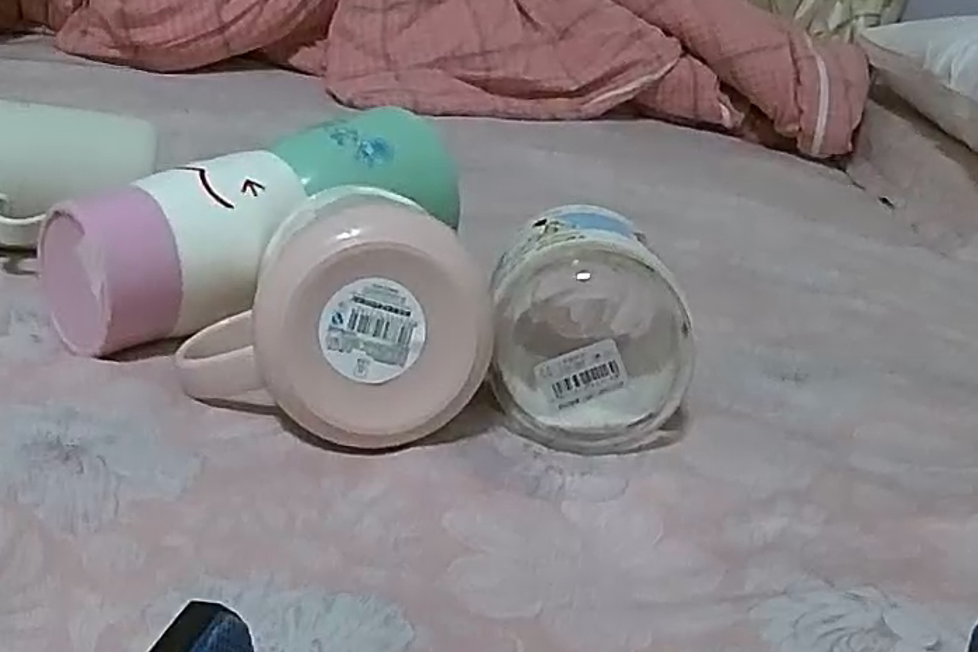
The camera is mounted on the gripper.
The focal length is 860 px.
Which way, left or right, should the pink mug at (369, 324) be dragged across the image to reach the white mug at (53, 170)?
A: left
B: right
A
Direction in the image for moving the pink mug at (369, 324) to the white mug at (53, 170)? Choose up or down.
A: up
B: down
A
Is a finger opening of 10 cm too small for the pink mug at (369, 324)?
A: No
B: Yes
A
